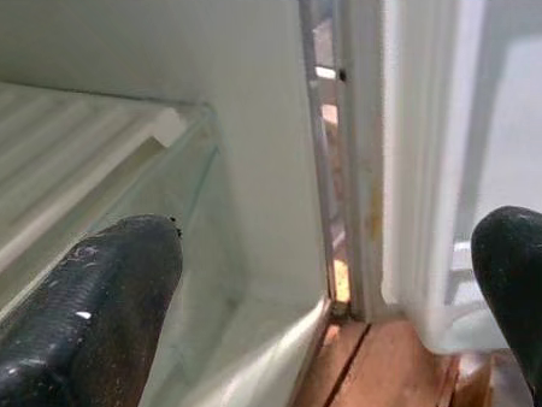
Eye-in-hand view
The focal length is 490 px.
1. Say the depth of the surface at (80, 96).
around 37.2 centimeters
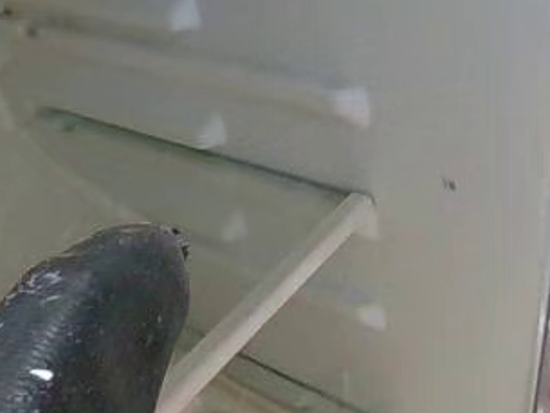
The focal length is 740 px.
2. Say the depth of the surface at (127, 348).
around 8.2 centimeters
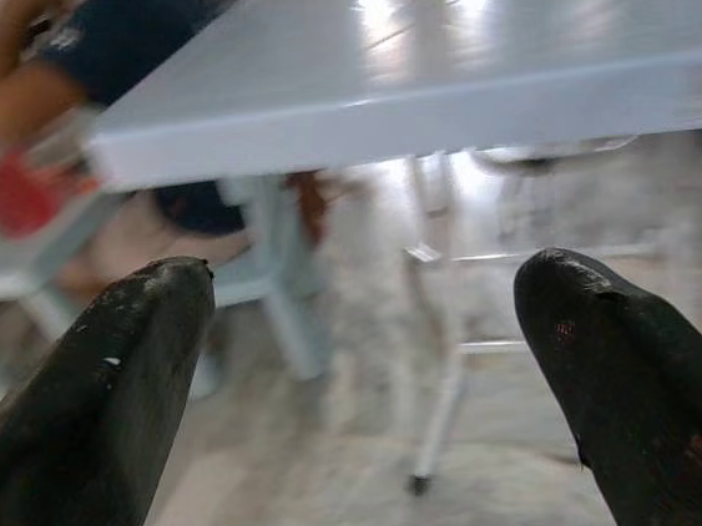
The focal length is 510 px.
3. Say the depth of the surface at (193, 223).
around 92.7 centimeters
